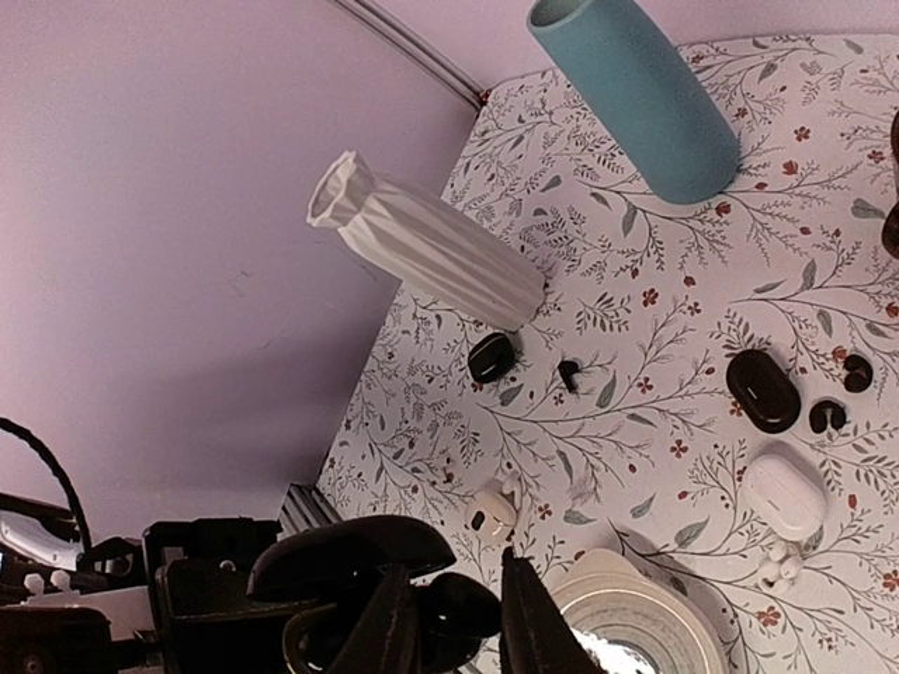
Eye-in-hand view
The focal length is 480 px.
Operator: which is nearer, the white vase or the glossy black charging case seen at [769, 399]
Robot: The glossy black charging case.
Operator: Give your best guess for how wide the white vase is. Report lengths in cm.
Robot: Approx. 7.7 cm.
Operator: How far apart, point to point, are the glossy black charging case seen at [769, 399] and the white vase seen at [401, 228] (cm)?
Robot: Approx. 30.2 cm.
